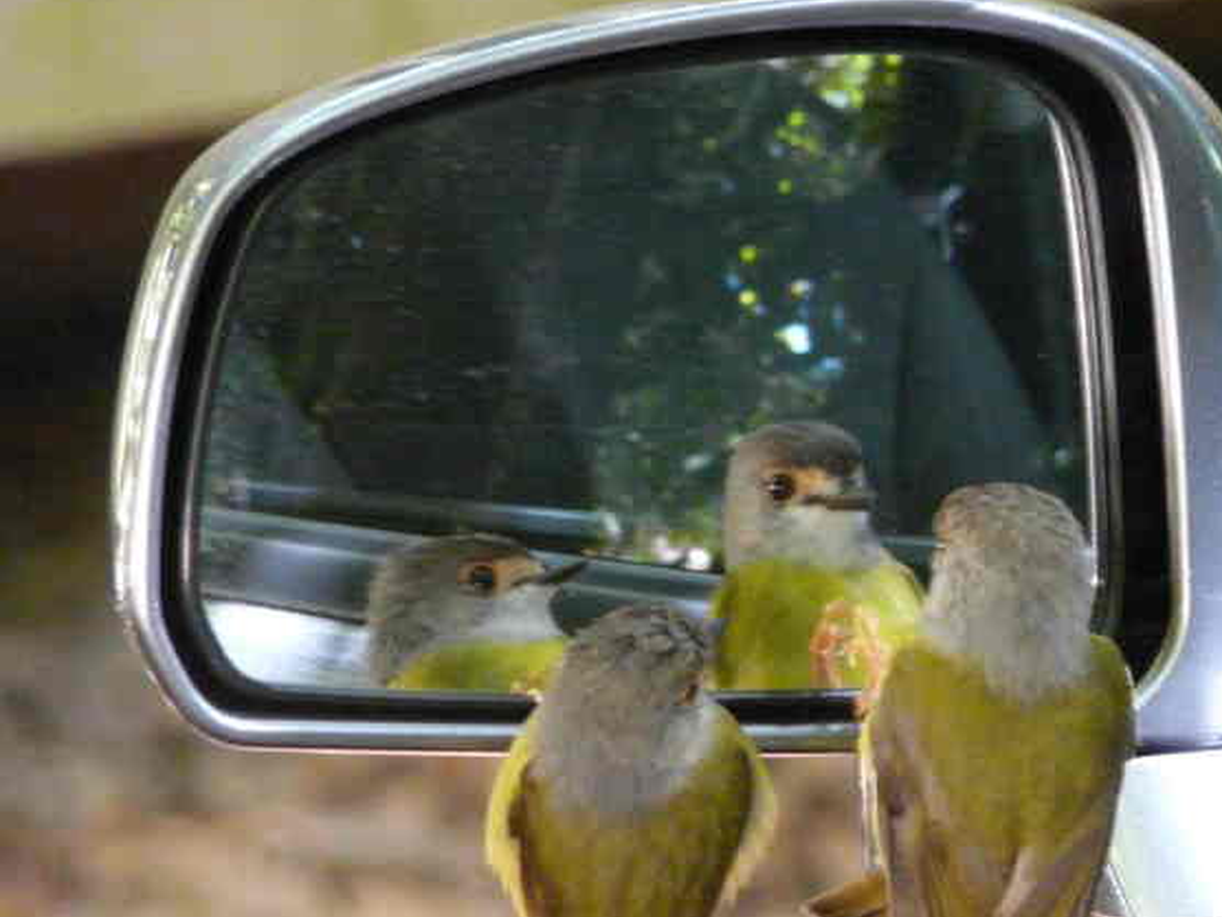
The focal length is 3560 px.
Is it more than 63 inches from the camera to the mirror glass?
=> no
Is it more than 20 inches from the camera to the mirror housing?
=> yes
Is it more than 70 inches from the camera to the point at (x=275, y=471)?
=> no
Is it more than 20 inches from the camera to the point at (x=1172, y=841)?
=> yes
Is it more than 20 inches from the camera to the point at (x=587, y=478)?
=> yes
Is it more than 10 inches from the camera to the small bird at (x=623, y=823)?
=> yes
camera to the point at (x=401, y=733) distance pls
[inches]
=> 27.0 inches
